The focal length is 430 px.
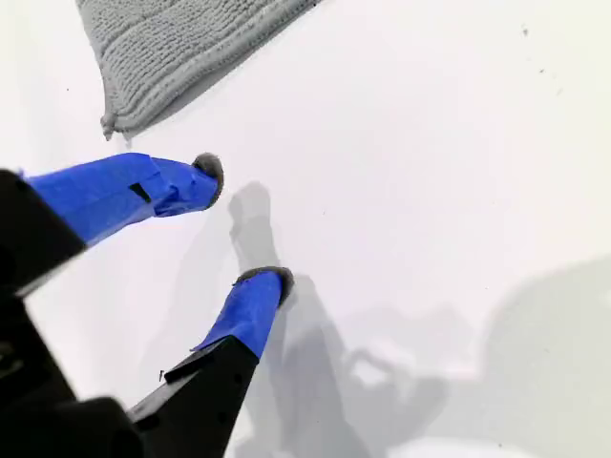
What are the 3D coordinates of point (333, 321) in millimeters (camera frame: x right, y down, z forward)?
(8, 32, 147)

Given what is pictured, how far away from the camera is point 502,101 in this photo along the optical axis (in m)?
0.120

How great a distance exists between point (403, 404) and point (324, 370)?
0.095 ft

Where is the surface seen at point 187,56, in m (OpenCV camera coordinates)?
(-0.053, -0.075, 0.189)

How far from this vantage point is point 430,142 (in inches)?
5.18

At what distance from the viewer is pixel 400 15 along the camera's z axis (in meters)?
0.138

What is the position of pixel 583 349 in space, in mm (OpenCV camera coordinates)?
(69, 30, 108)

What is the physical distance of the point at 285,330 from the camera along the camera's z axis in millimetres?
158

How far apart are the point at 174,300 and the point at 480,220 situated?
0.132 metres

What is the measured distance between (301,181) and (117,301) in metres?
0.117

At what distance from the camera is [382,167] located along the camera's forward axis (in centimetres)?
14.0

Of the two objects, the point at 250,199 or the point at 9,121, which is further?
the point at 9,121

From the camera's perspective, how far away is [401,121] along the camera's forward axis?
0.449 feet

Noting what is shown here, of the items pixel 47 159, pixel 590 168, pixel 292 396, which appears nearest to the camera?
pixel 590 168

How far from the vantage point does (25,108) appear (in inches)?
11.48

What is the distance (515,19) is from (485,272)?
0.070 meters

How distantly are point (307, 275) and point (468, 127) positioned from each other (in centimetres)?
7.1

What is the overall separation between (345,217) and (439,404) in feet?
0.210

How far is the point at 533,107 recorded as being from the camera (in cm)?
11.6

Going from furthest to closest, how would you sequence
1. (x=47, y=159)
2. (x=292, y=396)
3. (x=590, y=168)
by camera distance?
(x=47, y=159) → (x=292, y=396) → (x=590, y=168)

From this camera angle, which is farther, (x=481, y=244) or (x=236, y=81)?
(x=236, y=81)

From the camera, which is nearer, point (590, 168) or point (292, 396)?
point (590, 168)

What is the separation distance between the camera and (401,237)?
13.5 cm
